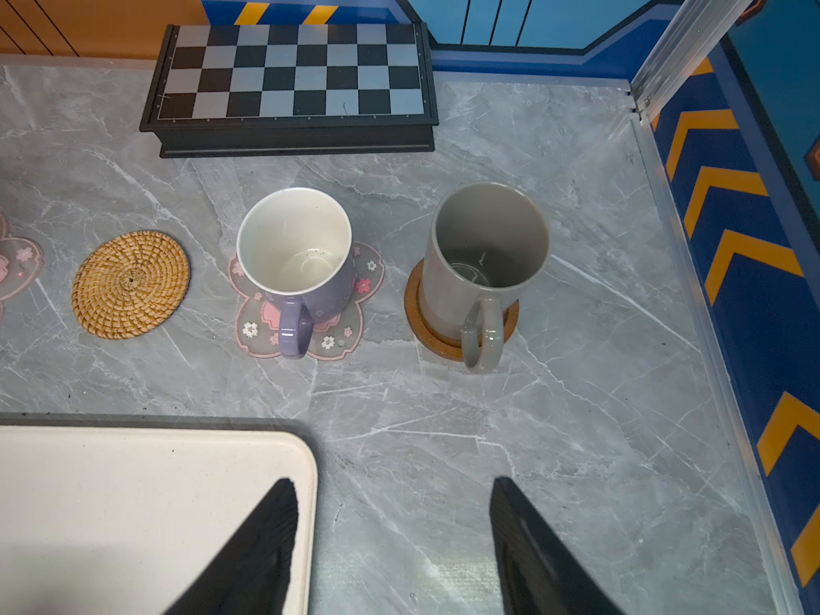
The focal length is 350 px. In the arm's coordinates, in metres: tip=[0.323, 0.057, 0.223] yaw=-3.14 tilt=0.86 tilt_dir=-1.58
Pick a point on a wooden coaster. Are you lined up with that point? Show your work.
Wooden coaster: at (447, 347)
Where the gripper would land if it went straight down: (387, 464)
Gap right in the picture ≈ 0.054 m
Gap up in the picture ≈ 0.092 m
Picture right, in the arm's axes = (cos(yaw), sin(yaw)) = (cos(-3.14), sin(-3.14)) = (-1.000, -0.002)
Picture up, in the arm's axes = (-sin(yaw), cos(yaw)) = (0.002, -1.000)
Move = gap right · picture right + gap up · picture up = 0.054 · (-1.000, -0.002) + 0.092 · (0.002, -1.000) = (-0.054, -0.092) m
New position = tip + move = (0.323, 0.057) + (-0.054, -0.092) = (0.269, -0.035) m
Distance to move = √((-0.054)² + (-0.092)²) = 0.107 m
Lined up (within 0.02 m)? 0.107 ≥ 0.02, so no
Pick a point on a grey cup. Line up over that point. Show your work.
Grey cup: at (488, 248)
Where the gripper would land if it went straight down: (387, 464)
Gap right in the picture ≈ 0.088 m
Gap up in the picture ≈ 0.162 m
Picture right, in the arm's axes = (cos(yaw), sin(yaw)) = (cos(-3.14), sin(-3.14)) = (-1.000, -0.002)
Picture up, in the arm's axes = (-sin(yaw), cos(yaw)) = (0.002, -1.000)
Move = gap right · picture right + gap up · picture up = 0.088 · (-1.000, -0.002) + 0.162 · (0.002, -1.000) = (-0.088, -0.162) m
New position = tip + move = (0.323, 0.057) + (-0.088, -0.162) = (0.235, -0.105) m
Distance to move = √((-0.088)² + (-0.162)²) = 0.184 m
Already lined up (within 0.02 m)? 0.184 ≥ 0.02, so no
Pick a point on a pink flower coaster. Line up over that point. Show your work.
Pink flower coaster: at (338, 334)
Where the gripper would land if it went straight down: (387, 464)
Gap right in the picture ≈ -0.047 m
Gap up in the picture ≈ 0.106 m
Picture right, in the arm's axes = (cos(yaw), sin(yaw)) = (cos(-3.14), sin(-3.14)) = (-1.000, -0.002)
Picture up, in the arm's axes = (-sin(yaw), cos(yaw)) = (0.002, -1.000)
Move = gap right · picture right + gap up · picture up = -0.047 · (-1.000, -0.002) + 0.106 · (0.002, -1.000) = (0.047, -0.106) m
New position = tip + move = (0.323, 0.057) + (0.047, -0.106) = (0.370, -0.049) m
Distance to move = √(0.047² + (-0.106)²) = 0.116 m
Already lined up (within 0.02 m)? 0.116 ≥ 0.02, so no
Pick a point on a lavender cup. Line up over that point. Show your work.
Lavender cup: at (293, 236)
Where the gripper would land if it went straight down: (387, 464)
Gap right in the picture ≈ -0.086 m
Gap up in the picture ≈ 0.180 m
Picture right, in the arm's axes = (cos(yaw), sin(yaw)) = (cos(-3.14), sin(-3.14)) = (-1.000, -0.002)
Picture up, in the arm's axes = (-sin(yaw), cos(yaw)) = (0.002, -1.000)
Move = gap right · picture right + gap up · picture up = -0.086 · (-1.000, -0.002) + 0.180 · (0.002, -1.000) = (0.086, -0.180) m
New position = tip + move = (0.323, 0.057) + (0.086, -0.180) = (0.409, -0.123) m
Distance to move = √(0.086² + (-0.180)²) = 0.199 m
Already lined up (within 0.02 m)? 0.199 ≥ 0.02, so no
